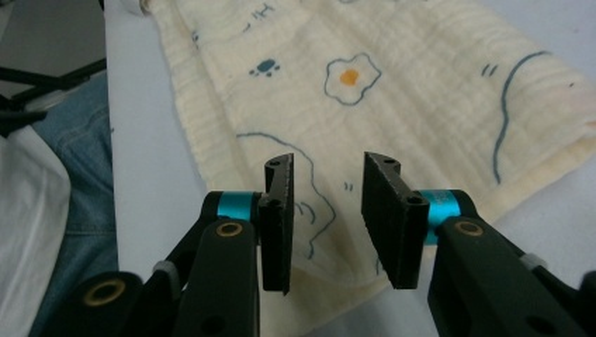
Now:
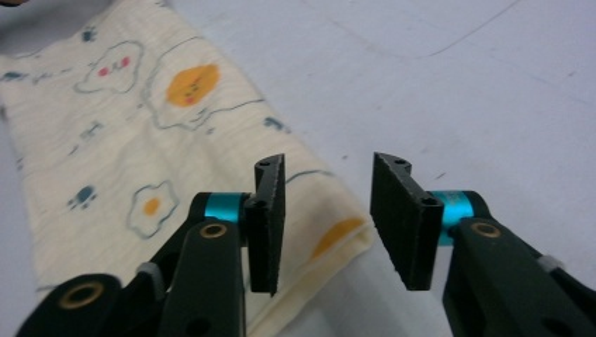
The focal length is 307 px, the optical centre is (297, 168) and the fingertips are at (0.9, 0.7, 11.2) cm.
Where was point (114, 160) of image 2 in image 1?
[292, 39]
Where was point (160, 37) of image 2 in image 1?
out of view
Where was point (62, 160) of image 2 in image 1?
[237, 35]
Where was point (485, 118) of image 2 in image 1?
out of view
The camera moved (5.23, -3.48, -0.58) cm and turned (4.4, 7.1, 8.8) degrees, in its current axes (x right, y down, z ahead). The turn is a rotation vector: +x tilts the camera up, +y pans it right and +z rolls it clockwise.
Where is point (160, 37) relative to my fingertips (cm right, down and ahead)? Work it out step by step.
Same point in image 1: out of view, so can't triangulate
Depth by eye ≈ 24.3 cm
Right of the camera = (x − centre x) × depth / focal length = (160 − 297) × 24.3 / 307 = -10.8 cm
Down from the camera = (y − centre y) × depth / focal length = (37 − 168) × 24.3 / 307 = -10.4 cm
Offset = (right, down, depth) − fingertips = (-10.8, -10.4, 24.3) − (0.9, 0.7, 11.2) = (-11.7, -11.1, 13.1) cm
Between the fingers? no
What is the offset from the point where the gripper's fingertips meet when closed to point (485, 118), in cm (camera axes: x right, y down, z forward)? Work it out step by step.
Same point in image 1: out of view, so can't triangulate
Depth by eye ≈ 14.4 cm
Right of the camera = (x − centre x) × depth / focal length = (485 − 297) × 14.4 / 307 = 8.8 cm
Down from the camera = (y − centre y) × depth / focal length = (118 − 168) × 14.4 / 307 = -2.3 cm
Offset = (right, down, depth) − fingertips = (8.8, -2.3, 14.4) − (0.9, 0.7, 11.2) = (7.9, -3.0, 3.2) cm
Between the fingers? no
